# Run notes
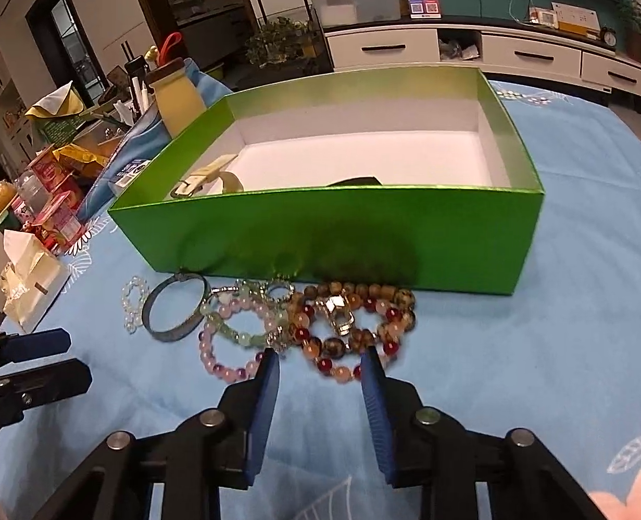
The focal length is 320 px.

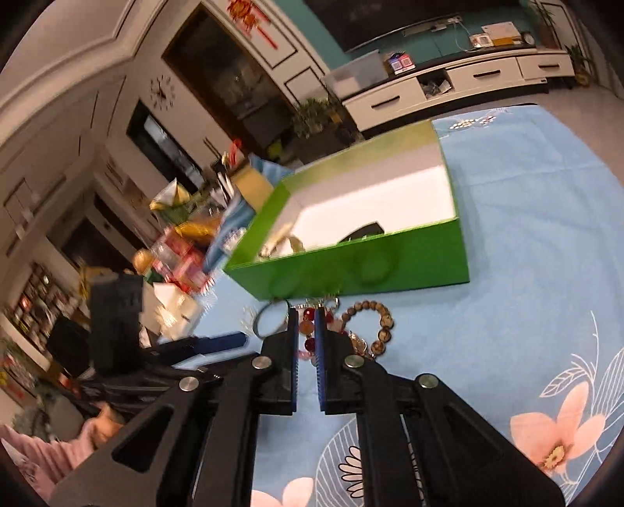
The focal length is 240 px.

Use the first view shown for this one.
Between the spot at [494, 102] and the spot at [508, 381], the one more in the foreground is the spot at [508, 381].
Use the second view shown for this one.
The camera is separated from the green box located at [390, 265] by 18.7 cm.
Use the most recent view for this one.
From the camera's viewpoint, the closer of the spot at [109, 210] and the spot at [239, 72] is the spot at [239, 72].
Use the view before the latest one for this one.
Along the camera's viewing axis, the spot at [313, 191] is 14.4 cm out.
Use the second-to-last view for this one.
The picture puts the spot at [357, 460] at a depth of 12.4 cm.
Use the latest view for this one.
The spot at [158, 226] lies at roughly 371.5 cm from the camera.
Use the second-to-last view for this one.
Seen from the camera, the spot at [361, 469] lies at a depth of 12.1 cm.
